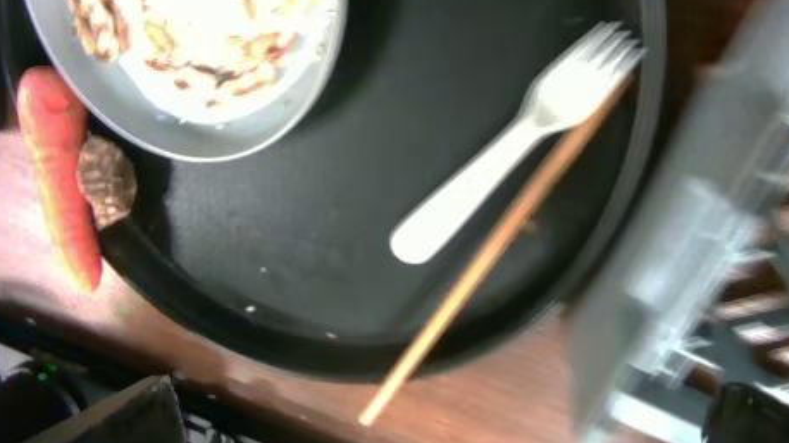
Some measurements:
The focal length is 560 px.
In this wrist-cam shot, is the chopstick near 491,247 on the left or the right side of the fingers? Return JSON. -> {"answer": "right"}
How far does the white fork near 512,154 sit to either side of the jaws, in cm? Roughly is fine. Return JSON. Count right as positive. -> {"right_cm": 3}
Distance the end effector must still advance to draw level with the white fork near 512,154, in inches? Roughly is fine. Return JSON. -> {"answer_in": 7}
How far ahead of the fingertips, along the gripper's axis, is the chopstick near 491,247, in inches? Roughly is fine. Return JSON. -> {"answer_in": 7}
